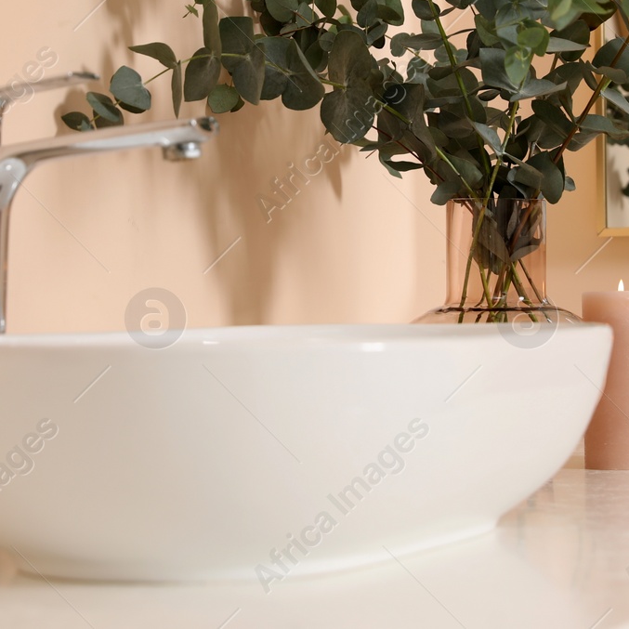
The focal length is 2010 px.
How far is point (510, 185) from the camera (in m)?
1.58
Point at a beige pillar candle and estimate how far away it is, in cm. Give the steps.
Position in the image: (624, 384)
Edges: (623, 469), (624, 283)
Size in the image = sqrt((624 - 623)^2 + (469 - 283)^2) = 186 px
Real size: about 14.4 cm
Distance = focal length * real size / size in the image = 2010 * 14.4 / 186 = 155.6 cm
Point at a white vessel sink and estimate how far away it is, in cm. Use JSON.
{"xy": [240, 443], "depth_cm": 107.7}
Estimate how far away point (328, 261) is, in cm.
178.5
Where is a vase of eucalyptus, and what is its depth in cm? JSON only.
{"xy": [495, 11], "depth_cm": 151.4}
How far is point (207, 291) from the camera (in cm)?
159.6
